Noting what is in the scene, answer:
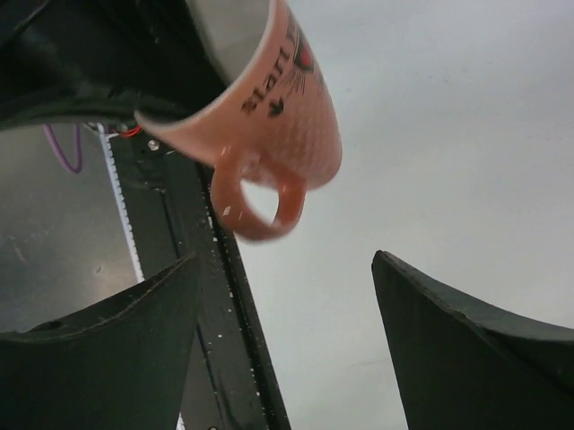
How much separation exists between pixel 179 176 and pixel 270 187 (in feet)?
1.115

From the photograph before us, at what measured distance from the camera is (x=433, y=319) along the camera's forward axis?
86mm

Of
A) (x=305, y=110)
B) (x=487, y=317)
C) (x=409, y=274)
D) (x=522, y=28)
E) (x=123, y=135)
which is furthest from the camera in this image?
(x=123, y=135)

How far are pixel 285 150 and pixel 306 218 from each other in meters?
0.307

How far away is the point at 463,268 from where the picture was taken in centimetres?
41.4

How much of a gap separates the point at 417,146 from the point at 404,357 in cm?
35.6

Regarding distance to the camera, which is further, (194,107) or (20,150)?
(20,150)

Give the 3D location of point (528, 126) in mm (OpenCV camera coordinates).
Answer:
(273, -104, 398)

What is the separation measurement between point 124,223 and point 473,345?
19.74 inches

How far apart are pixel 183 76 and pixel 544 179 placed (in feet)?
1.376

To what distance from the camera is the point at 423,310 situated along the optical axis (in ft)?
0.305

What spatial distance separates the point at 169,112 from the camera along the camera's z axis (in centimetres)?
13.6

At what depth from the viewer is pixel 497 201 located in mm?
406

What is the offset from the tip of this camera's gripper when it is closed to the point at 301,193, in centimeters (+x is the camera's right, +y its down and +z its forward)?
(0.6, -2.7, 0.9)

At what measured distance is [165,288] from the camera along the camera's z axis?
0.103m

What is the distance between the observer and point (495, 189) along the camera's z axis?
1.331 ft

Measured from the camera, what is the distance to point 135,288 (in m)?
0.101

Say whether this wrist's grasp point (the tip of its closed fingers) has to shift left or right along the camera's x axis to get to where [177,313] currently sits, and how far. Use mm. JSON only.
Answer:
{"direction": "left", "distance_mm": 35}

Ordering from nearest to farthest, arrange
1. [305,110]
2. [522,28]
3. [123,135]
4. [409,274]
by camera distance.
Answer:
[409,274], [305,110], [522,28], [123,135]

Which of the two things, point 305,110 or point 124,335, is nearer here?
point 124,335

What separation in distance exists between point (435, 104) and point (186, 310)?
39.6 centimetres

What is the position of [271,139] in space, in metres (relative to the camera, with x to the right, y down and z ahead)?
(-0.007, -0.029, 0.131)

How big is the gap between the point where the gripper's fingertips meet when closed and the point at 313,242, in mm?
298

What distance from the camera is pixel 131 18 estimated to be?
0.120 metres

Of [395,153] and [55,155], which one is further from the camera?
[55,155]

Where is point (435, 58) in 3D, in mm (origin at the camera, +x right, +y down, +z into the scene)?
(172, -189, 414)

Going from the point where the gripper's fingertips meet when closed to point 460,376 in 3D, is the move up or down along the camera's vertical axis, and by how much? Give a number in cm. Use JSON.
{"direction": "down", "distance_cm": 1.7}
